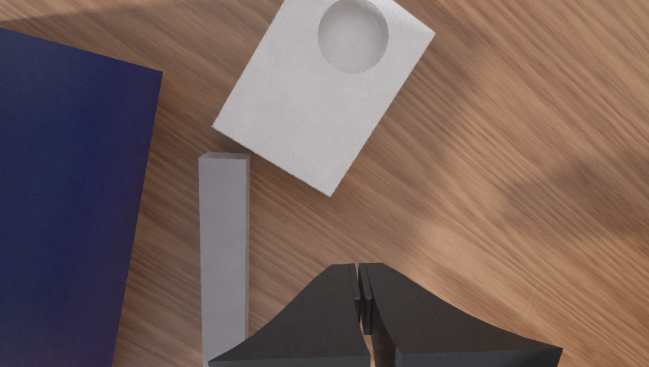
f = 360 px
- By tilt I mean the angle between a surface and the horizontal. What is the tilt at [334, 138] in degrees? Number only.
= 0
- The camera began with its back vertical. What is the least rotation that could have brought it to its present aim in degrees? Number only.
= 76
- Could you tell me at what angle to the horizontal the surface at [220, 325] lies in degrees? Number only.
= 0
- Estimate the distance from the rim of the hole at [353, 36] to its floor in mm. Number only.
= 10
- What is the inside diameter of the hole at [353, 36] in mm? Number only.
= 28
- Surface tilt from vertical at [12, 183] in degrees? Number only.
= 0
